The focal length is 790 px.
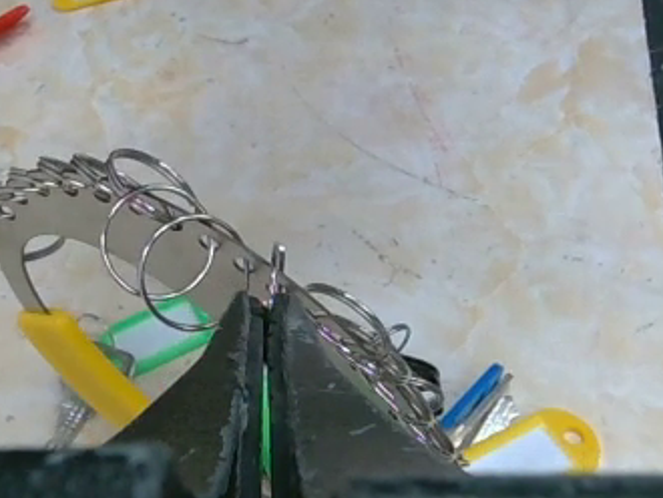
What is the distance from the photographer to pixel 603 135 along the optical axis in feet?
1.010

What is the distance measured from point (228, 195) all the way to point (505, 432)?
13.7cm

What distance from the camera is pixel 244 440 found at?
84 mm

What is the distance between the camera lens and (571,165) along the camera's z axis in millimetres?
300

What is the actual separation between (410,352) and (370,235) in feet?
0.165

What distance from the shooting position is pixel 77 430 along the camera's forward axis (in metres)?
0.248

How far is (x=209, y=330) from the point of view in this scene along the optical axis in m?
0.265

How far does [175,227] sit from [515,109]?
20.1 centimetres

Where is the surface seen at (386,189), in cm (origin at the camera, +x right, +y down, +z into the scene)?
(2.0, -2.3, 30.1)

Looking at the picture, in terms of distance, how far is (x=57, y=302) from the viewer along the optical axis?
0.282 metres

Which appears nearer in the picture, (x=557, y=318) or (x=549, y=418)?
(x=549, y=418)

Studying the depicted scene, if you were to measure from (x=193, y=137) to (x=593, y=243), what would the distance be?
164mm

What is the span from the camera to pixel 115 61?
370 millimetres

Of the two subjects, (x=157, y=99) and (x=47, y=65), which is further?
(x=47, y=65)

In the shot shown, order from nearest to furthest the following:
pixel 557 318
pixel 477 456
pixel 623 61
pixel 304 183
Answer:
1. pixel 477 456
2. pixel 557 318
3. pixel 304 183
4. pixel 623 61

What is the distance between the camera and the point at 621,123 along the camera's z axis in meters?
0.311

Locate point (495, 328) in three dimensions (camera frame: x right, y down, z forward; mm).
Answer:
(52, 25, 259)
